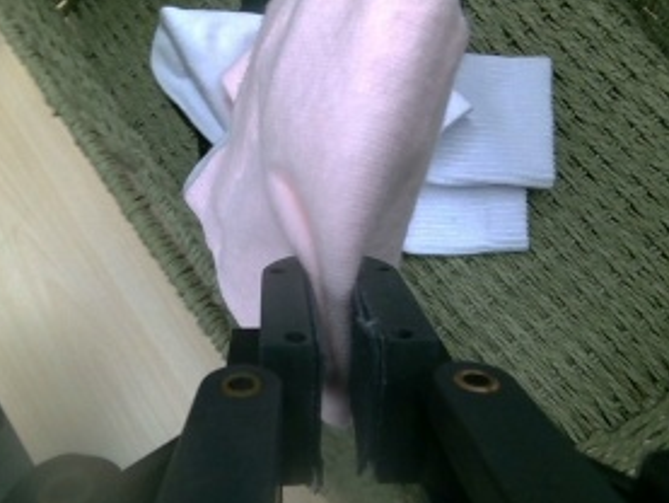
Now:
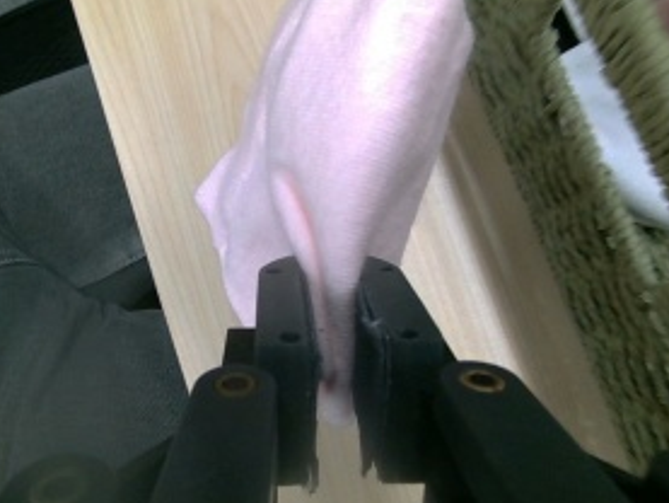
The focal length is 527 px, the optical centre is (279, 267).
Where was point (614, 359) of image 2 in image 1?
hidden
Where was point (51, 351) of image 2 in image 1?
out of view
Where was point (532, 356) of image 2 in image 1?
hidden
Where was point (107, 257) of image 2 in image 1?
out of view
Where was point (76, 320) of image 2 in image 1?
out of view
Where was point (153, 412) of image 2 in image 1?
hidden
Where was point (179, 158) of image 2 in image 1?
out of view
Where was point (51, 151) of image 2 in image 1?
out of view
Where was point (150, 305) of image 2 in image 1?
hidden
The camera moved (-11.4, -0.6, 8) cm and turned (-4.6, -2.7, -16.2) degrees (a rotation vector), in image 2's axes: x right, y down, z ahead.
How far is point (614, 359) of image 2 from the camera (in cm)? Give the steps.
Same point in image 1: hidden, so can't triangulate
Depth by eye ~ 18.8 cm
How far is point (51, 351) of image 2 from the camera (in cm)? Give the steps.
Same point in image 1: out of view, so can't triangulate
Depth by eye ~ 36.0 cm
